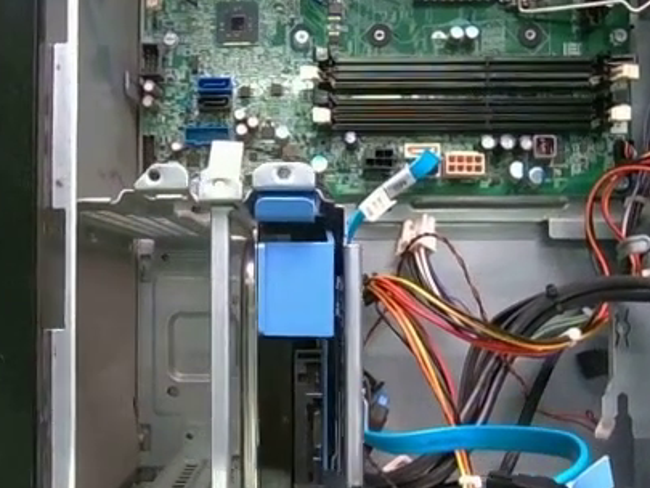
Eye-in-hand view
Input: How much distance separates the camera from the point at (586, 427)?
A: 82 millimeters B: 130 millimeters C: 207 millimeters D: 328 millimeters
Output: D
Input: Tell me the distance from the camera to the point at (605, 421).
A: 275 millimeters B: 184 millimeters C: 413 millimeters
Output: A
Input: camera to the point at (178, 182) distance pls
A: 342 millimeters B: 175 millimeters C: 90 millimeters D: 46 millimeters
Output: B
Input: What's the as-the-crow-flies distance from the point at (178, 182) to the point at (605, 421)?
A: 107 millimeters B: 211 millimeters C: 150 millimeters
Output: B
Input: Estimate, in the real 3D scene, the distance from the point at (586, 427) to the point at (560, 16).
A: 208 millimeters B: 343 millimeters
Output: A
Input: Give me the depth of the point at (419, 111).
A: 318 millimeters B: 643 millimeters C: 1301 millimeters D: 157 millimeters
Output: A
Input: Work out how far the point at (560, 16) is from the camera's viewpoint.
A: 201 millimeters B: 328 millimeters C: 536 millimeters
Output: B
